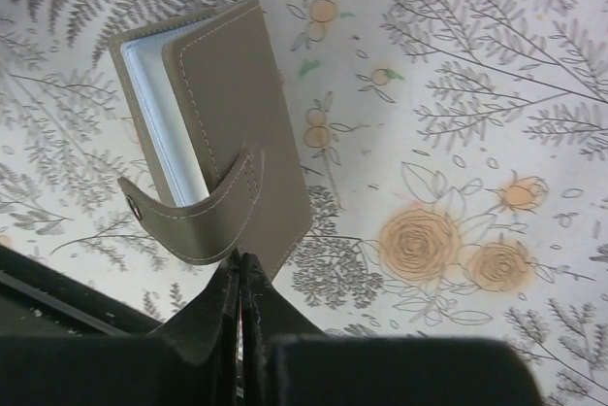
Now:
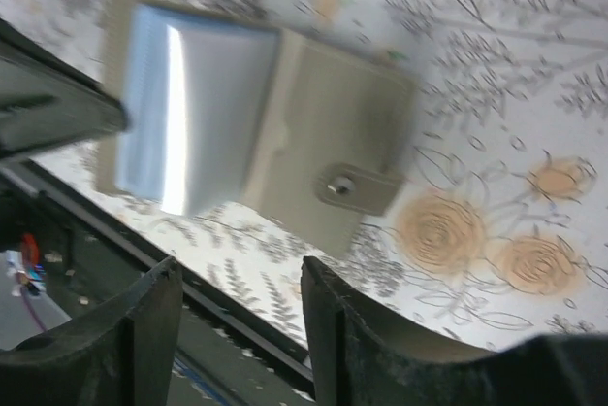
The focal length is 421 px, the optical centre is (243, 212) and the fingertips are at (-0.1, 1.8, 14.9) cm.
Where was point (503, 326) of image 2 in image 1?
[469, 322]
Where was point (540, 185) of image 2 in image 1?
[507, 198]
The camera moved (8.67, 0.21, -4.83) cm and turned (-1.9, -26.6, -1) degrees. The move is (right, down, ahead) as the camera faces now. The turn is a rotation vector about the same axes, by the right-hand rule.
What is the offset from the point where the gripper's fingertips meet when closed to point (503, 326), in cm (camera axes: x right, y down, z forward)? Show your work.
Match in image 1: (469, 322)
Lens distortion: small
With the camera's turn undone = (469, 322) rotated by (1.9, 26.6, 1) degrees = (831, 368)
Disparity in x = 831 - 503 = 328 px
Pixels from centre = 831 - 243 = 588 px
Depth = (focal length × move right - pixels from centre × move ahead) / disparity = (421 × 8.67 - 588 × (-4.83)) / 328 = (3650.07 - (-2840.04)) / 328 = 6490.11 / 328 = 19.8 cm
Right of the camera ≈ 12.4 cm
Down from the camera ≈ 5.4 cm
From the fingertips = (right, down, depth) - fingertips = (12.4, 5.4, 19.8) - (-0.1, 1.8, 14.9) = (12.5, 3.6, 4.9) cm
Would the fingertips close on that exact spot? no
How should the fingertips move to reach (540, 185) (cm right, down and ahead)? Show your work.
Match in image 1: (507, 198)
Lens distortion: small
With the camera's turn undone = (507, 198) rotated by (1.9, 26.6, 1) degrees = (937, 180)
Disparity in x = 937 - 540 = 397 px
Pixels from centre = 937 - 243 = 694 px
Depth = (focal length × move right - pixels from centre × move ahead) / disparity = (421 × 8.67 - 694 × (-4.83)) / 397 = (3650.07 - (-3352.02)) / 397 = 7002.09 / 397 = 17.6 cm
Right of the camera ≈ 12.6 cm
Down from the camera ≈ -1.2 cm
From the fingertips = (right, down, depth) - fingertips = (12.6, -1.2, 17.6) - (-0.1, 1.8, 14.9) = (12.7, -3.0, 2.7) cm
Would the fingertips close on that exact spot? no
